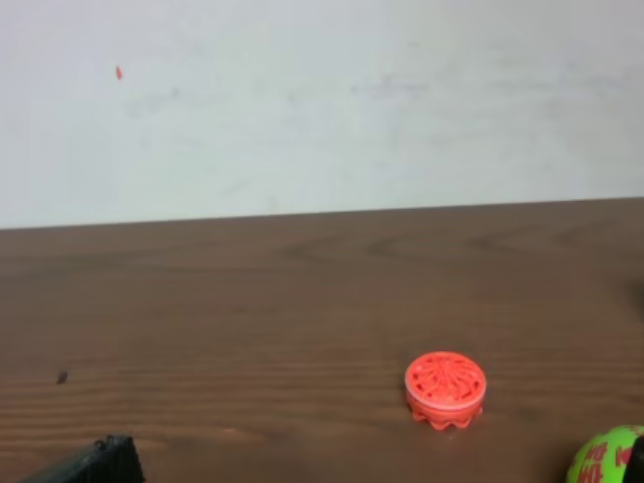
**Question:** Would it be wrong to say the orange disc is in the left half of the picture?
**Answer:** yes

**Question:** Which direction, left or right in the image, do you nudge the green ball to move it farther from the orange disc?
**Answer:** right

